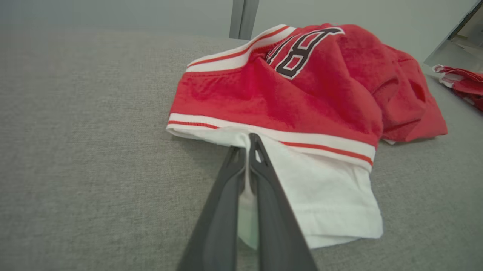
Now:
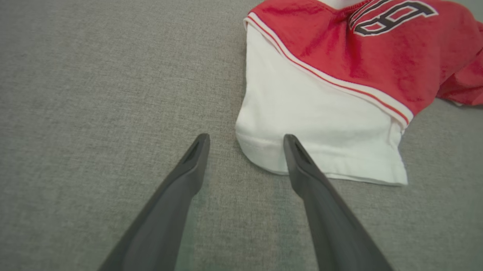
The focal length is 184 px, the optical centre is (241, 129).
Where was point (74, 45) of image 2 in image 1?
out of view
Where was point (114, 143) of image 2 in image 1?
out of view
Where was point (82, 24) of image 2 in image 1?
out of view
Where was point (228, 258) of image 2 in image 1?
out of view
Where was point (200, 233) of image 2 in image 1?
out of view
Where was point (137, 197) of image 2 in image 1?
out of view
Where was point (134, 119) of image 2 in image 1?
out of view
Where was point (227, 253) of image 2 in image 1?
out of view
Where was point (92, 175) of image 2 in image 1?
out of view
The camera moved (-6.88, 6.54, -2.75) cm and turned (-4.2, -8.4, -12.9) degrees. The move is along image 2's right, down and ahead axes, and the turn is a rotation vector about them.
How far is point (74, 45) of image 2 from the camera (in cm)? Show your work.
Match in image 1: out of view, so can't triangulate
Estimated depth ≈ 13.8 cm
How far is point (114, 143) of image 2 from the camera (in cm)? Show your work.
Match in image 1: out of view, so can't triangulate
Estimated depth ≈ 10.6 cm
